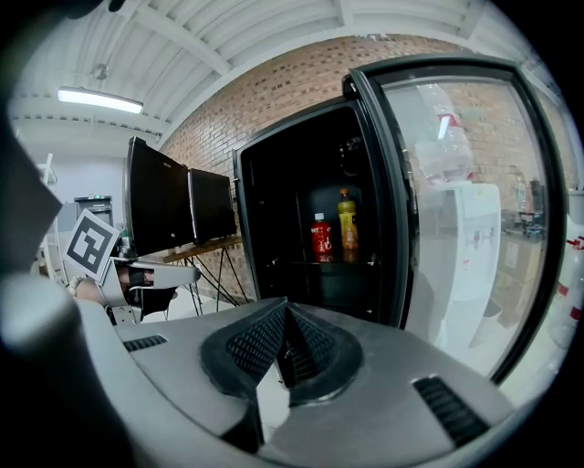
Q1. If I'm looking through this camera, how far away is the spot at [211, 188]? Round it. Don't use digits.
A1. Ninety-three centimetres.

Q2. What's the z-distance of the spot at [350, 182] from the camera? Round it. Don't use digits.
A2. Fifty-one centimetres.

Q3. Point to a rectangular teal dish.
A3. Rectangular teal dish not found.

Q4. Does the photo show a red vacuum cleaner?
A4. No.

